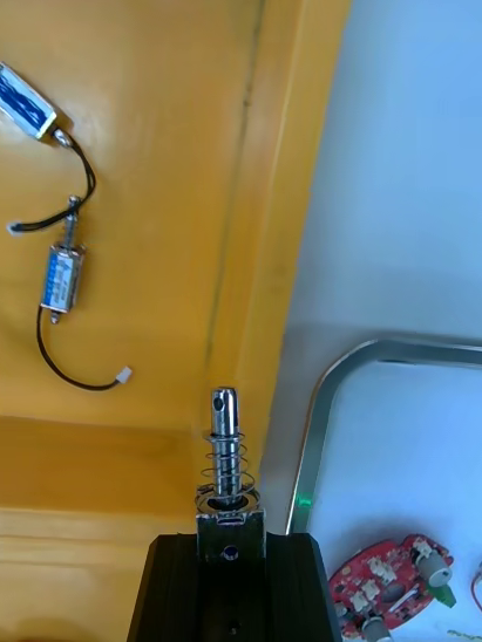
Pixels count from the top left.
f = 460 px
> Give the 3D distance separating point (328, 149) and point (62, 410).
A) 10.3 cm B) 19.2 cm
B) 19.2 cm
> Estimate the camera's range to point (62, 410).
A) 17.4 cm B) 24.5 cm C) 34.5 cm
B) 24.5 cm
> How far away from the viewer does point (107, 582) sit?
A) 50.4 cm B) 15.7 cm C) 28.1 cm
C) 28.1 cm
